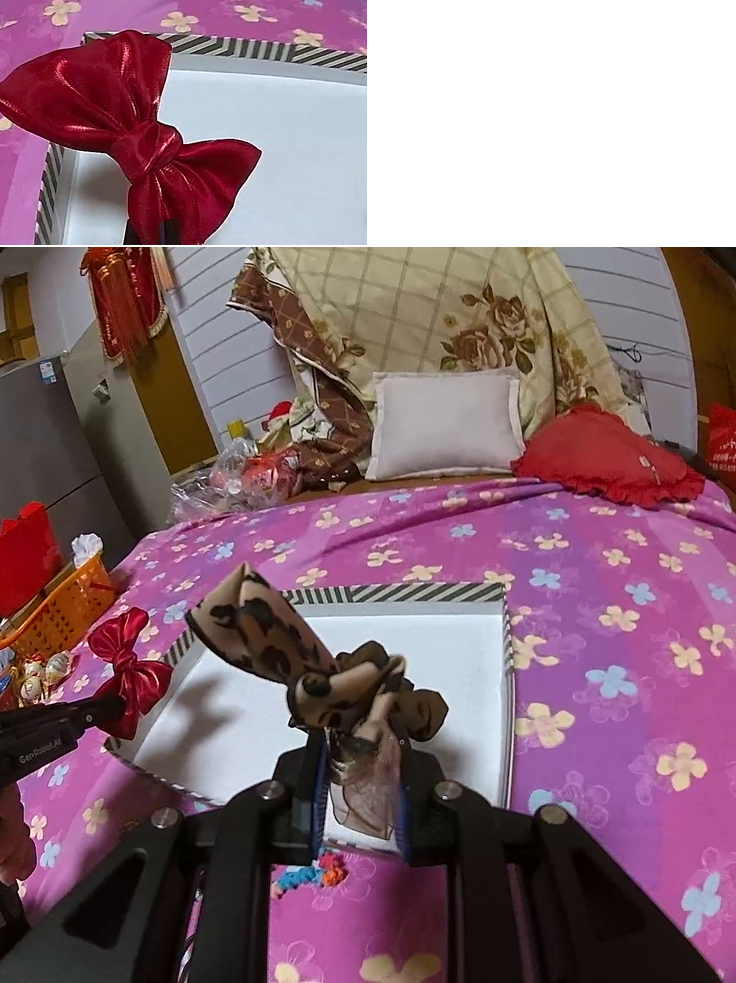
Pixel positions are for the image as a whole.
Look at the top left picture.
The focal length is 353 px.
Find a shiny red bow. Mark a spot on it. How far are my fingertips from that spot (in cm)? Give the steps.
Where the fingertips would meet: at (153, 231), depth ≈ 13.1 cm
Shiny red bow: at (120, 121), depth ≈ 12.7 cm
Ahead = object depth - fingertip depth = 12.7 - 13.1 = -0.4 cm
Right of the fingertips ≈ -1.2 cm
Down from the fingertips ≈ -4.1 cm
Straight-line distance = √(ahead² + right² + down²) = √((-0.4)² + (-1.2)² + (-4.1)²) = 4.3 cm
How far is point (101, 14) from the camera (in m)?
0.345
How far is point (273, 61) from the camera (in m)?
0.292
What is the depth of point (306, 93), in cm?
29.2
